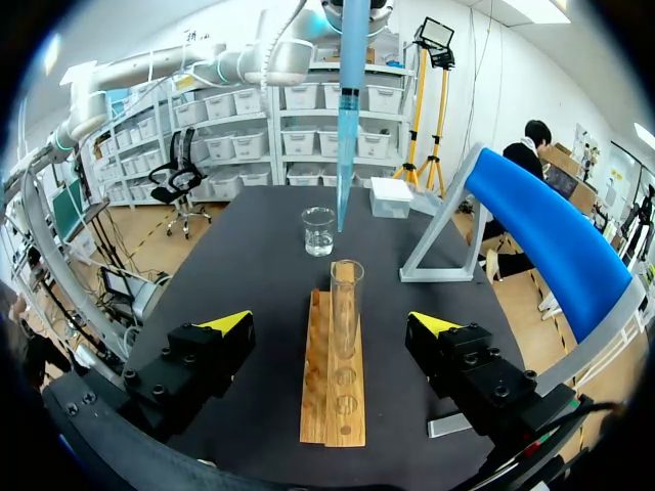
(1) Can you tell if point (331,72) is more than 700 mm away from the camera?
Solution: Yes
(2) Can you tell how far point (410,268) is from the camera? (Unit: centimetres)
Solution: The camera is 37.5 cm from point (410,268).
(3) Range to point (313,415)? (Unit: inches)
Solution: 7.6 in or so.
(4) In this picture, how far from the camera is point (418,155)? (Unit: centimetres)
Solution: Around 211.8 cm.
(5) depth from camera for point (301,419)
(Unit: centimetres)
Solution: 18.8 cm.
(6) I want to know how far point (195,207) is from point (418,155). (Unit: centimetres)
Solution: Around 258.1 cm, point to point.
